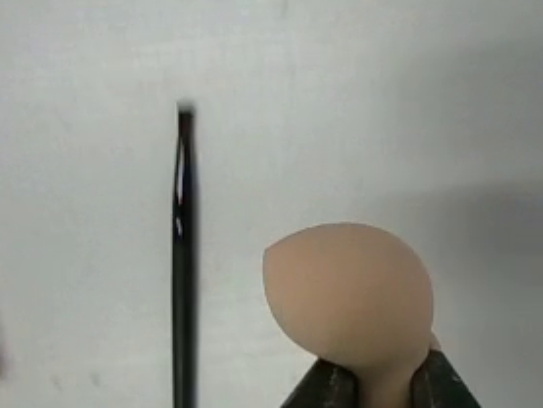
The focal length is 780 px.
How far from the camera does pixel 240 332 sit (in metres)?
0.223

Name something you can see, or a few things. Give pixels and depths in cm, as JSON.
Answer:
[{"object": "peach egg-shaped sponge", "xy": [347, 303], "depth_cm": 12.5}, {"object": "black pencil", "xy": [183, 289], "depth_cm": 22.3}]

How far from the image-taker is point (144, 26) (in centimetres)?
21.4

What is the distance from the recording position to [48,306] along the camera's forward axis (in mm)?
234

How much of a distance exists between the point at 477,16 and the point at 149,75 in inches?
3.47

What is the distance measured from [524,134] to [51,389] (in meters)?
0.156

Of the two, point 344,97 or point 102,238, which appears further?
point 102,238

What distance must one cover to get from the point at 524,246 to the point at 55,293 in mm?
134

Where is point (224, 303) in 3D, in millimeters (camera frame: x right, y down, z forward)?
(-13, 28, 223)

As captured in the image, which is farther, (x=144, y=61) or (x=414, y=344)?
(x=144, y=61)

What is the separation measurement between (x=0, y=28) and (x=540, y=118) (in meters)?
0.146

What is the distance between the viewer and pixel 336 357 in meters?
0.126

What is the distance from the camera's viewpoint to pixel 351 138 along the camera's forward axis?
0.208 meters

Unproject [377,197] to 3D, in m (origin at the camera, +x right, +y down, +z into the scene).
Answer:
(0.029, -0.002, 0.209)

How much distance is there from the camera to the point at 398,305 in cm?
12.5

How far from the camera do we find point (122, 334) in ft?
0.756

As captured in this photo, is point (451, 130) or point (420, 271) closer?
point (420, 271)

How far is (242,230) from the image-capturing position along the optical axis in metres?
0.218
